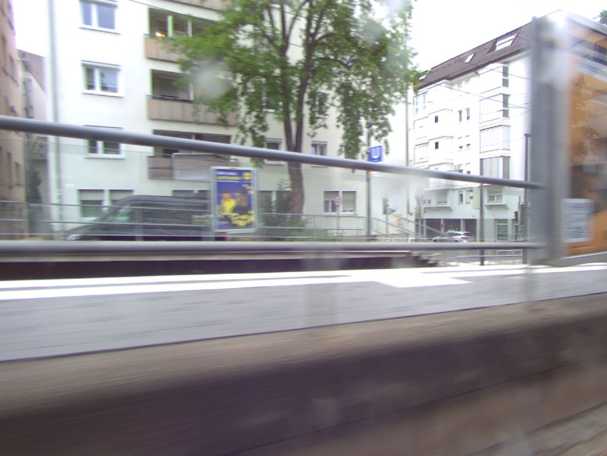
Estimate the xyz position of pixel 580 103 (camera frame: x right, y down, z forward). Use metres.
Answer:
(2.22, -0.95, 3.17)

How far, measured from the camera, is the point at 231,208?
40.5 ft

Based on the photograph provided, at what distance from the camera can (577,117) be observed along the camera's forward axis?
3.12 meters

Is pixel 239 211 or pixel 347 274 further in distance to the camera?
pixel 239 211

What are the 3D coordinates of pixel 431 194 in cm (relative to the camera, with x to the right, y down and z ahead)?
(1440, -358, 4528)

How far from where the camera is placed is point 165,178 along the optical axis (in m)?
20.2

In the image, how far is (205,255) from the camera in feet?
33.2

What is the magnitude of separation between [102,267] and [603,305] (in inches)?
382

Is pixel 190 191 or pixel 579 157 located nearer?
pixel 579 157

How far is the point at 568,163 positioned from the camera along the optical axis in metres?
3.07

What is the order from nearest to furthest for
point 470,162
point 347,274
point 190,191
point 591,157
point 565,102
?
1. point 565,102
2. point 591,157
3. point 347,274
4. point 190,191
5. point 470,162

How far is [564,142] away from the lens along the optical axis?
120 inches

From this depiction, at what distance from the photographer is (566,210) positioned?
309cm

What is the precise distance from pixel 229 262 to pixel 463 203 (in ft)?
118

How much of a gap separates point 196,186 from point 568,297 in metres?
19.4

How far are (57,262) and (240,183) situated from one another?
5195 mm

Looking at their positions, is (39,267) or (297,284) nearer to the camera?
(297,284)

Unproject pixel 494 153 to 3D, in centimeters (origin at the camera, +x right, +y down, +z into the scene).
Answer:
(1755, -658, 3673)

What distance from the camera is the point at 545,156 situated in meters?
2.98

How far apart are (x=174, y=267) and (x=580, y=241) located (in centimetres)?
913

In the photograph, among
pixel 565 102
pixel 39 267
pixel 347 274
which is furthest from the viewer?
pixel 39 267

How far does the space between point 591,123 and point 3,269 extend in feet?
34.6

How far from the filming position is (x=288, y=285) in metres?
3.50
